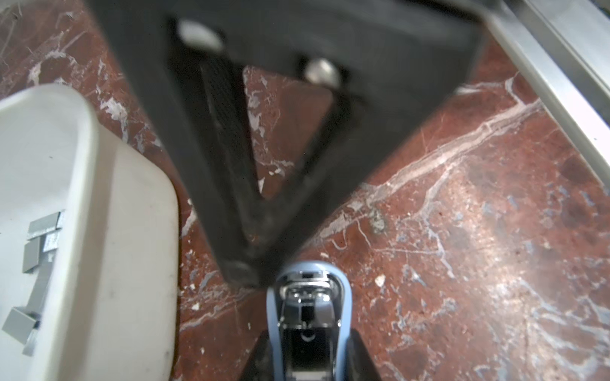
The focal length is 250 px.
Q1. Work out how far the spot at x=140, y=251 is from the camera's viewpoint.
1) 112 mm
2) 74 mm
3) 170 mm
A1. 1) 112 mm

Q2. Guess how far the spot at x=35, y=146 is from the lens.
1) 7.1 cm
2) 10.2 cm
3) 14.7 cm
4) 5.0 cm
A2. 3) 14.7 cm

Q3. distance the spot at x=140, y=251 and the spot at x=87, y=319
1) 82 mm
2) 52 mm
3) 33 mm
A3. 3) 33 mm

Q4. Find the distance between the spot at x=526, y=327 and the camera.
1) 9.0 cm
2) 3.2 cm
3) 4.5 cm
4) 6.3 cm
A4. 1) 9.0 cm

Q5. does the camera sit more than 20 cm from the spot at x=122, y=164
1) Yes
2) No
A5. 2) No

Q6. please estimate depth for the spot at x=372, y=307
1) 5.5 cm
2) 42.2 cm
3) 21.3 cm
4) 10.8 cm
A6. 4) 10.8 cm

